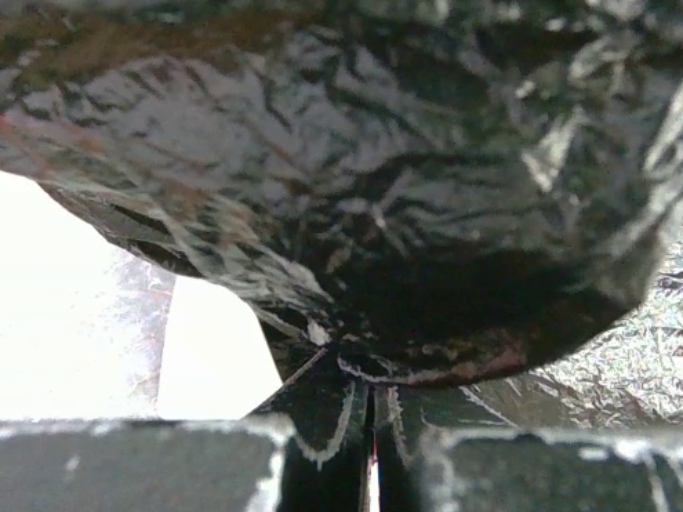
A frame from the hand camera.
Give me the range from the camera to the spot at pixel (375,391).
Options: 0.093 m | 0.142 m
0.093 m
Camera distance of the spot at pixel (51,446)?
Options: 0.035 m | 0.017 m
0.035 m
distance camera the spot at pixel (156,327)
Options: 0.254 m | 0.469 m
0.469 m
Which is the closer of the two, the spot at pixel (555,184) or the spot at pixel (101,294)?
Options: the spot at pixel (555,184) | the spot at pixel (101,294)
the spot at pixel (555,184)
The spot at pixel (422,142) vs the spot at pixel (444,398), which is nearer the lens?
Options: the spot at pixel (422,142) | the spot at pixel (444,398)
the spot at pixel (422,142)
